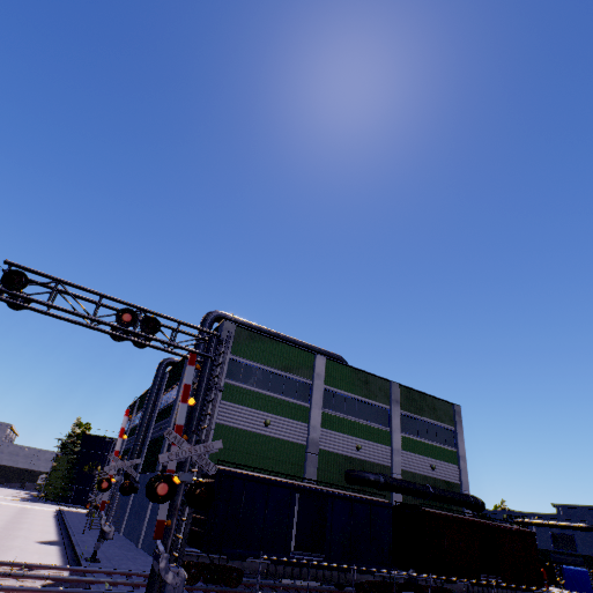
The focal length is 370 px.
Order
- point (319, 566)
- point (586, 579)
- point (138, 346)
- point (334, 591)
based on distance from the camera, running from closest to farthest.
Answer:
point (138, 346) → point (319, 566) → point (334, 591) → point (586, 579)

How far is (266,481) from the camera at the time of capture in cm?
1820

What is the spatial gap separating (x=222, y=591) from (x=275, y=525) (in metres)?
3.49

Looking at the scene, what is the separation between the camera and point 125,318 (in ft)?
39.0

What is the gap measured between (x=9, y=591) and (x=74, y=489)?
63.6 meters

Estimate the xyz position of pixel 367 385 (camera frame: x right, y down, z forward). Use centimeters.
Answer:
(584, 782, 3133)

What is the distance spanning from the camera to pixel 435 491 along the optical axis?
28559mm

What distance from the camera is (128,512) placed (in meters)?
31.2

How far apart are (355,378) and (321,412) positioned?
4.69 metres

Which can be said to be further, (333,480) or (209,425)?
(333,480)

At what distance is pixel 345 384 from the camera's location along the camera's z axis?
3012 centimetres

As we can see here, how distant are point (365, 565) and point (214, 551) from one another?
864 centimetres

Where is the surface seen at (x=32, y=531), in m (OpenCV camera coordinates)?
(-19.89, 17.94, 25.93)

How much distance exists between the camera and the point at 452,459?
33.2 m

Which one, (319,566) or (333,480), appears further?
(333,480)

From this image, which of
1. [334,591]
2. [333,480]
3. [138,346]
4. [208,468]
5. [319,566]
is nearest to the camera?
[208,468]

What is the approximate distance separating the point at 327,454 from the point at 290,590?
8.89 m

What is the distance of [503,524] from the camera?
1051 inches

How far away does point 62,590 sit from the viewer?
1154 cm

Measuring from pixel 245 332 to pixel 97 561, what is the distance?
51.0ft

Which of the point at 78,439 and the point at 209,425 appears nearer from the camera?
the point at 209,425

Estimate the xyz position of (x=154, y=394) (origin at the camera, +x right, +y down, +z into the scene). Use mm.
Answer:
(-14034, 9998, 35114)

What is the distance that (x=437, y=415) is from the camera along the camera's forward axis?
3445 centimetres
